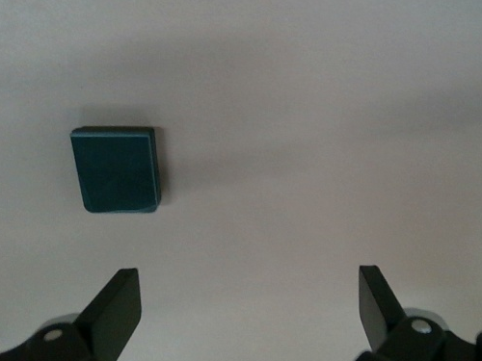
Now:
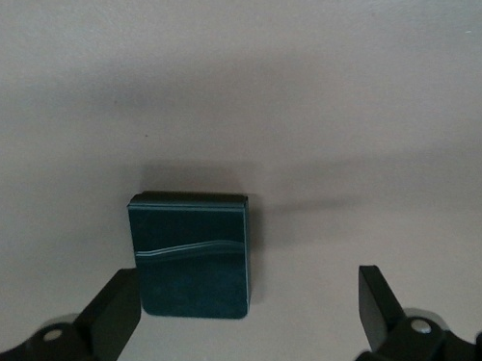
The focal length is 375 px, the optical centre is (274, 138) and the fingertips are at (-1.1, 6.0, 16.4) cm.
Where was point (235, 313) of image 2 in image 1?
[147, 208]
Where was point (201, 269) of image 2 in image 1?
[123, 177]
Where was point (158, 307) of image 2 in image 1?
[95, 205]
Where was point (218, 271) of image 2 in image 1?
[135, 180]
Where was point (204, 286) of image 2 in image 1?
[126, 190]
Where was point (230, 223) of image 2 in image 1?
[141, 145]
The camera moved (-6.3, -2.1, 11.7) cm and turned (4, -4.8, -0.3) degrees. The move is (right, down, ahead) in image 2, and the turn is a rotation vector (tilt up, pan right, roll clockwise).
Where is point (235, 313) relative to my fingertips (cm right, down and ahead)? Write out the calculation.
In image 1: (147, 208)
Lens distortion: small
Corrected for the turn = (147, 208) rotated by (-4, 4.8, 0.3) degrees = (179, 233)
Parallax in y = 233 − 313 = -80 px
Pixels from centre = 233 − 138 = 95 px
Depth = (focal length × move down − pixels from centre × move ahead) / parallax = (375 × (-2.1) − 95 × 11.7) / (-80) = (-787.5 − 1111.5) / (-80) = -1899 / (-80) = 23.7 cm
Right of the camera = (x − centre x) × depth / focal length = (235 − 274) × 23.7 / 375 = -2.5 cm
Down from the camera = (y − centre y) × depth / focal length = (313 − 138) × 23.7 / 375 = 11.1 cm
From the fingertips = (right, down, depth) − fingertips = (-2.5, 11.1, 23.7) − (-1.1, 6.0, 16.4) = (-1.4, 5.1, 7.3) cm
Between the fingers? no
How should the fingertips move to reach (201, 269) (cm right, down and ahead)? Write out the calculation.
In image 1: (123, 177)
Lens distortion: small
Corrected for the turn = (123, 177) rotated by (-4, 4.8, 0.3) degrees = (157, 201)
Parallax in y = 201 − 269 = -68 px
Pixels from centre = 201 − 138 = 63 px
Depth = (focal length × move down − pixels from centre × move ahead) / parallax = (375 × (-2.1) − 63 × 11.7) / (-68) = (-787.5 − 737.1) / (-68) = -1524.6 / (-68) = 22.4 cm
Right of the camera = (x − centre x) × depth / focal length = (201 − 274) × 22.4 / 375 = -4.4 cm
Down from the camera = (y − centre y) × depth / focal length = (269 − 138) × 22.4 / 375 = 7.8 cm
From the fingertips = (right, down, depth) − fingertips = (-4.4, 7.8, 22.4) − (-1.1, 6.0, 16.4) = (-3.3, 1.8, 6.0) cm
Between the fingers? no
